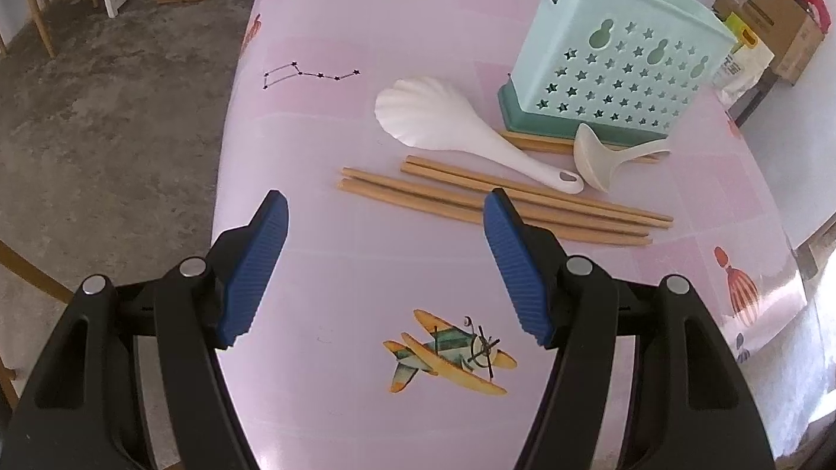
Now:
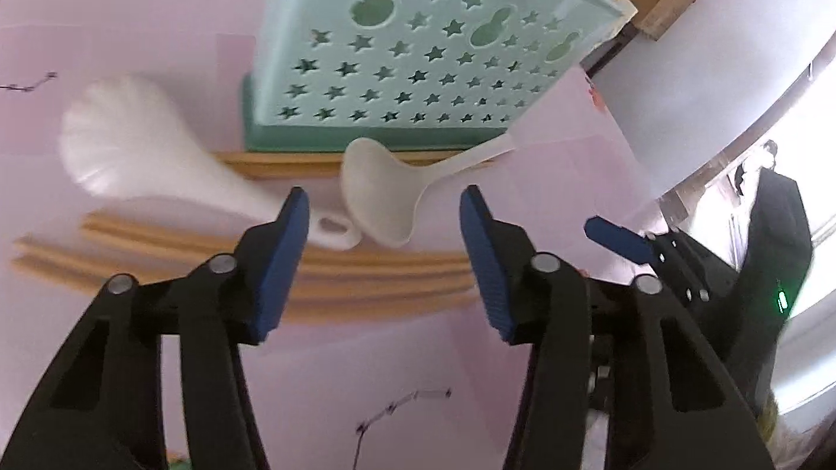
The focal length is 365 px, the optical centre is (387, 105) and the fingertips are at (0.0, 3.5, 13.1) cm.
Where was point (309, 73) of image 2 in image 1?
[561, 76]
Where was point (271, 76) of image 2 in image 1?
[540, 77]
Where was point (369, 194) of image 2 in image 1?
[588, 161]
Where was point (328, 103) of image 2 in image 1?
[566, 99]
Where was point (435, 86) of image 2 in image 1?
[626, 92]
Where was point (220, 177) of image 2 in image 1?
[501, 141]
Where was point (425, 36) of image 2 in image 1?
[623, 56]
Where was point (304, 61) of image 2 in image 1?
[560, 68]
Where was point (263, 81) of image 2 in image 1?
[532, 81]
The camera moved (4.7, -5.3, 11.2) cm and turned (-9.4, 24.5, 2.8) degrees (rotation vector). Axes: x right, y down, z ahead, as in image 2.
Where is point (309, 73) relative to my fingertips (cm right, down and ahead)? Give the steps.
Same point in image 1: (561, 76)
Lens distortion: too large to triangulate
Depth by eye ≈ 15.0 cm
Right of the camera = (x - centre x) × depth / focal length = (309 - 387) × 15.0 / 365 = -3.2 cm
Down from the camera = (y - centre y) × depth / focal length = (73 - 105) × 15.0 / 365 = -1.3 cm
Offset = (right, down, depth) - fingertips = (-3.2, -1.3, 15.0) - (0.0, 3.5, 13.1) = (-3.2, -4.8, 1.9) cm
Between the fingers? no
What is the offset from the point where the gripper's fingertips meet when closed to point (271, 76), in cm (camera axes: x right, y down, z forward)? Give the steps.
Same point in image 1: (540, 77)
Lens distortion: too large to triangulate
Depth by eye ≈ 14.8 cm
Right of the camera ≈ -4.9 cm
Down from the camera ≈ -1.2 cm
Offset = (right, down, depth) - fingertips = (-4.9, -1.2, 14.8) - (0.0, 3.5, 13.1) = (-4.9, -4.7, 1.7) cm
Between the fingers? no
